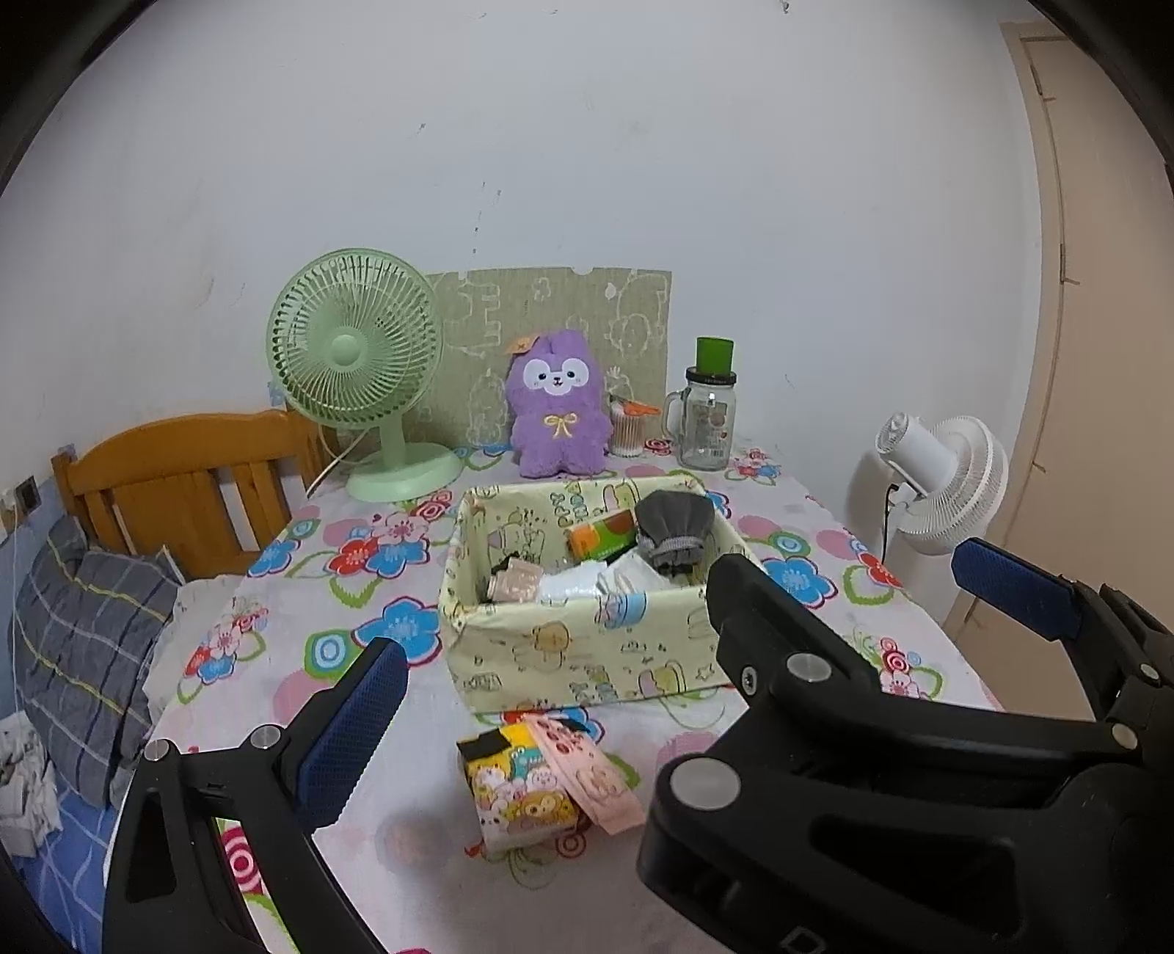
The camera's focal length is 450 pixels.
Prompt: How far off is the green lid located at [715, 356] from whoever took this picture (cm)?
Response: 58

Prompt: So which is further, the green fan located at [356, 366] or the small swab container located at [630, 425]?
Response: small swab container

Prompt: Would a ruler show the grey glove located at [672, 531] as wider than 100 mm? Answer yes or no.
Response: No.

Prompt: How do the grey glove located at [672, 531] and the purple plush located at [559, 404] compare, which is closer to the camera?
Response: grey glove

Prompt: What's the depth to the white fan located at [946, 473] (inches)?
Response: 25

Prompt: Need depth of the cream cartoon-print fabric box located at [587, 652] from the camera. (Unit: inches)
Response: 10

